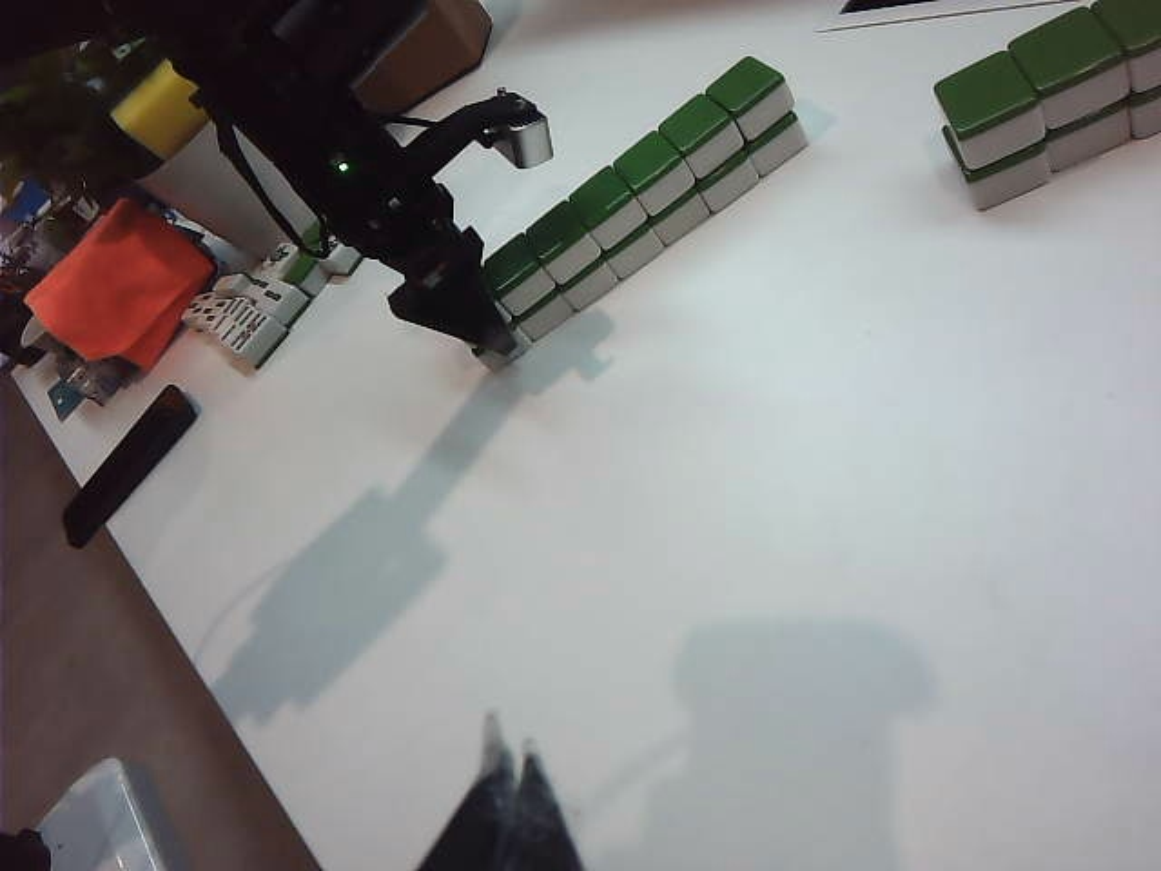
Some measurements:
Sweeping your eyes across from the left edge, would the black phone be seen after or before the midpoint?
before

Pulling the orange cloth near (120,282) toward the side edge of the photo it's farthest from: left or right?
right

